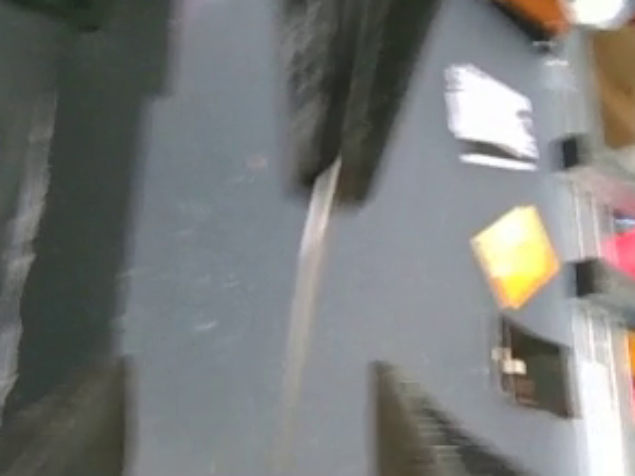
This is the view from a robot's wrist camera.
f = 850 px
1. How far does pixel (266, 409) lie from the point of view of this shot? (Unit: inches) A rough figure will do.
16
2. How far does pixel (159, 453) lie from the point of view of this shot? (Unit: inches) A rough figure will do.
14
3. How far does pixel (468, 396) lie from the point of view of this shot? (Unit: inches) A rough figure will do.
21
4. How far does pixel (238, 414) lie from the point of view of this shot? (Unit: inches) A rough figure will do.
15
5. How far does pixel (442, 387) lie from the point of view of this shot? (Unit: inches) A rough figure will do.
20
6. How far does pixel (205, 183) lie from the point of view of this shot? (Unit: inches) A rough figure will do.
16
